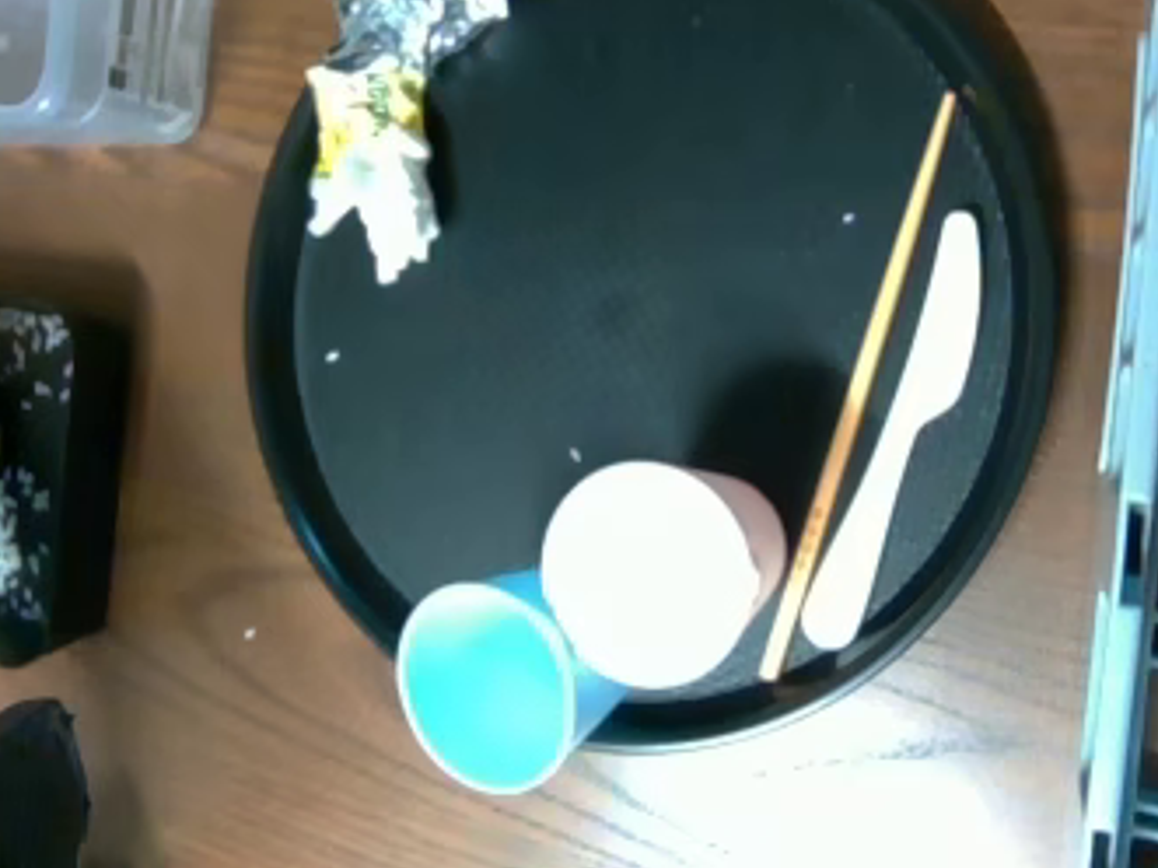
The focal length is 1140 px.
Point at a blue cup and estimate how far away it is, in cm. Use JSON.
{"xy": [509, 701], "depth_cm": 42.5}
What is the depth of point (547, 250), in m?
0.50
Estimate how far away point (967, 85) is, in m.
0.42
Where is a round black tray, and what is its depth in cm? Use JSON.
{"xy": [680, 120], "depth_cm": 47.7}
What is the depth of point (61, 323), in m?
0.56
